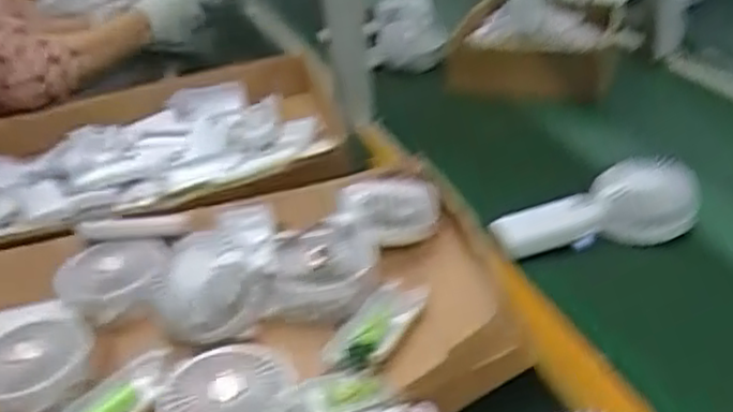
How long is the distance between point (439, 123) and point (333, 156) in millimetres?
385

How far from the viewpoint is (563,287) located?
2.323ft

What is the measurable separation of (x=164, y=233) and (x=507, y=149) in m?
0.568

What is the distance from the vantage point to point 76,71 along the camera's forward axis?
3.418 feet

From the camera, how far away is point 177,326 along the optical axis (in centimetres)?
61.9

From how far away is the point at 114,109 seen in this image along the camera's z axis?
105.2 cm

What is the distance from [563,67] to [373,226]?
487 millimetres

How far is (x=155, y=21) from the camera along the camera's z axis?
1247mm

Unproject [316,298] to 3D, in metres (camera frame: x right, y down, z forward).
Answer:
(-0.040, 0.074, 0.619)

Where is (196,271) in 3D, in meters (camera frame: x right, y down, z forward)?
(-0.137, 0.053, 0.623)

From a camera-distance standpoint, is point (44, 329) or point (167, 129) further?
point (167, 129)

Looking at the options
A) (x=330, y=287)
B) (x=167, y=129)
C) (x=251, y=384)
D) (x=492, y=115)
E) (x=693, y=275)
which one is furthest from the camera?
(x=492, y=115)

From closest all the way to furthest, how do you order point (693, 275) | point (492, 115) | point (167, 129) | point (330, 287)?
point (330, 287) → point (693, 275) → point (167, 129) → point (492, 115)

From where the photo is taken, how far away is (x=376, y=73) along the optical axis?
1213mm

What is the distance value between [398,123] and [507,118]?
169mm

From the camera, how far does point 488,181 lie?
1144 mm

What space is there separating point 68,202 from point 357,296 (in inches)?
13.89

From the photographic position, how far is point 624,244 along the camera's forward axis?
0.712 metres

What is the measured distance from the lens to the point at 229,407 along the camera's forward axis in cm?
50.9

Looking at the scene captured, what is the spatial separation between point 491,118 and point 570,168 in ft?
0.436

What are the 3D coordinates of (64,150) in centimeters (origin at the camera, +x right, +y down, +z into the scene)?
(-35.7, -6.5, 91.6)

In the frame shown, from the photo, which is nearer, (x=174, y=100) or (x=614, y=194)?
(x=614, y=194)

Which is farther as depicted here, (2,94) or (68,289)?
(2,94)
